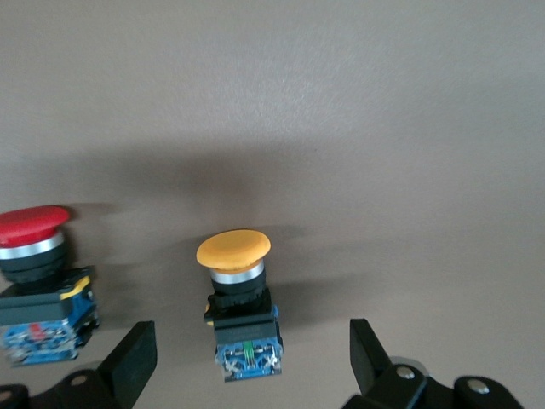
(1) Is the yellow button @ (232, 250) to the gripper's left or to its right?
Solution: left
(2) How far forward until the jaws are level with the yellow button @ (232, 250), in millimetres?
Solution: approximately 14 millimetres
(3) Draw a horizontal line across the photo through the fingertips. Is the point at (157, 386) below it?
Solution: yes
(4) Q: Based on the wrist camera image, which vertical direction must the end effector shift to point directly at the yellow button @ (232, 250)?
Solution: up
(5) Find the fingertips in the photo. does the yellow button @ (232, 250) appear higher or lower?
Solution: higher
